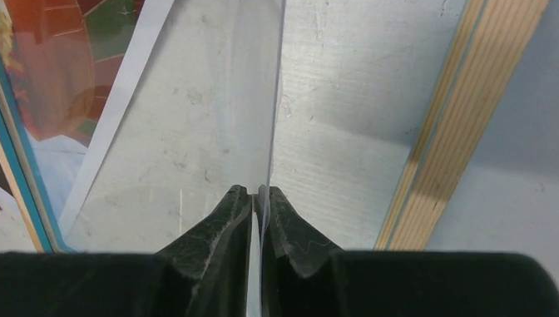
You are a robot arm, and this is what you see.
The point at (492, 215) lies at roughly 16.2 centimetres from the camera.
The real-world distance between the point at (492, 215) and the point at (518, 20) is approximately 8.3 centimetres.
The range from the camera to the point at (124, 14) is 19.0 centimetres.
